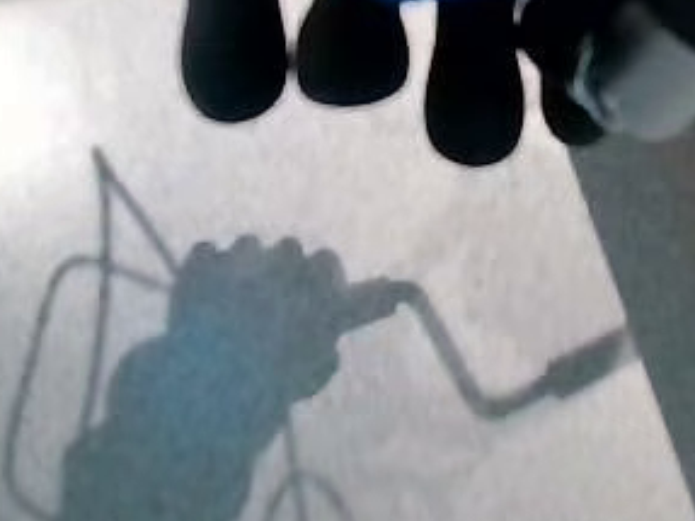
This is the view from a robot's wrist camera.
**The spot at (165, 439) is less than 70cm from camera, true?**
Yes

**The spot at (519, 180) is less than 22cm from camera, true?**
No

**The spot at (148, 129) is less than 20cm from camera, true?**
No

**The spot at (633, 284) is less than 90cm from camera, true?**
Yes

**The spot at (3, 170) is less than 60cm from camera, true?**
Yes

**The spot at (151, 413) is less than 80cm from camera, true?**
Yes

